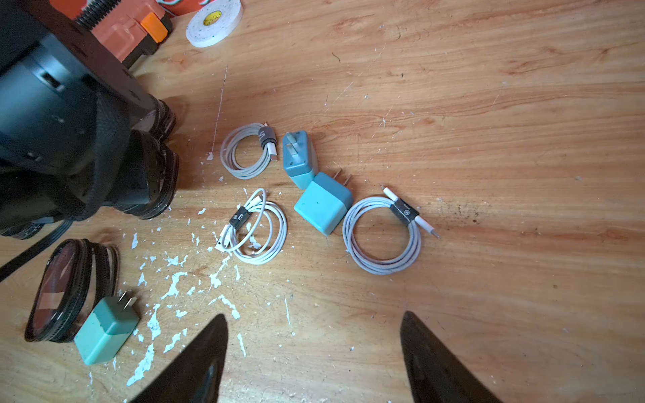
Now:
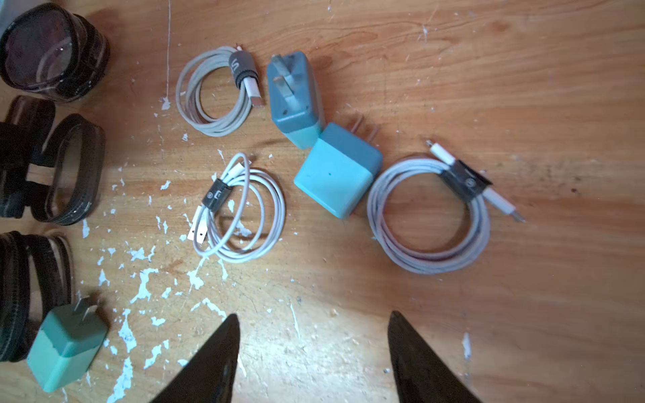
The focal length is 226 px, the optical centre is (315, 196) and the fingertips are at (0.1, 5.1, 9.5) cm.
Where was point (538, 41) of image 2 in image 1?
[450, 130]
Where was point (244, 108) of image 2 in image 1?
[265, 161]
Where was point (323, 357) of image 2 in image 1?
[306, 339]
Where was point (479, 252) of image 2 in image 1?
[414, 259]
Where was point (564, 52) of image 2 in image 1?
[465, 138]
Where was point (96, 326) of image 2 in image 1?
[133, 315]
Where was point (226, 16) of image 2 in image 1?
[258, 104]
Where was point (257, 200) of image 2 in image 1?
[267, 222]
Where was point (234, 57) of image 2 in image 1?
[262, 130]
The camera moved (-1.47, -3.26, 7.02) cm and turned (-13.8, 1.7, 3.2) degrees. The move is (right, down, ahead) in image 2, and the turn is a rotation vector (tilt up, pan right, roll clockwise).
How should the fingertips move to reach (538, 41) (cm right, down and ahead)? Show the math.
In image 1: (450, 130)
Lens distortion: small
With the camera's turn undone = (450, 130) rotated by (13.8, -1.7, -3.2) degrees = (450, 59)
Shift in x = 450 - 538 = -88 px
Pixels from centre = 450 - 315 = 135 px
Depth = (focal length * move right - pixels from centre * move ahead) / shift = (226 * (-1.47) - 135 * 7.02) / (-88) = (-332.22 - 947.7) / (-88) = -1279.92 / (-88) = 14.5 cm
Right of the camera ~ 14.4 cm
Down from the camera ~ -9.3 cm
From the fingertips = (right, down, depth) - fingertips = (14.4, -9.3, 14.5) - (0.1, 5.1, 9.5) = (14.3, -14.4, 5.0) cm
Is that point where the fingertips would close? no
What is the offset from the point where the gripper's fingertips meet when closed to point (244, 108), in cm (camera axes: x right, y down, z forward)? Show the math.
In image 1: (265, 161)
Lens distortion: small
With the camera's turn undone = (265, 161) rotated by (13.8, -1.7, -3.2) degrees = (251, 105)
Shift in x = 251 - 244 = 7 px, too small to triangulate
Depth ~ 18.7 cm
Right of the camera ~ -5.9 cm
Down from the camera ~ -6.8 cm
From the fingertips = (right, down, depth) - fingertips = (-5.9, -6.8, 18.7) - (0.1, 5.1, 9.5) = (-6.0, -11.9, 9.2) cm
Is that point where the fingertips would close? no
